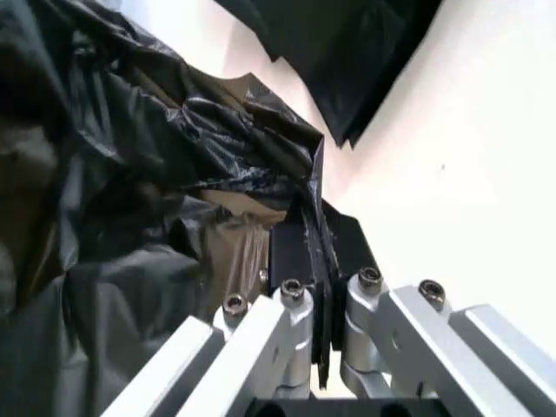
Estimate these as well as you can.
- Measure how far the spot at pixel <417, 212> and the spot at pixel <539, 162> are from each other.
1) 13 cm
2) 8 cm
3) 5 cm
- 1
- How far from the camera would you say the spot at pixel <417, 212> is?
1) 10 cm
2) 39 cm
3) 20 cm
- 2
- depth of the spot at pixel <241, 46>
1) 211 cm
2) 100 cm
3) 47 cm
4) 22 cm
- 3
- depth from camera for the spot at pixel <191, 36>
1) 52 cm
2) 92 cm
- 1
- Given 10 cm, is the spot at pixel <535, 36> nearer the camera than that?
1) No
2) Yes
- 1
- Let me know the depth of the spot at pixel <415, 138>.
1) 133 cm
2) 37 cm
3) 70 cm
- 2
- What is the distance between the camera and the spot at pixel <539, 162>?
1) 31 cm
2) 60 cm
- 1
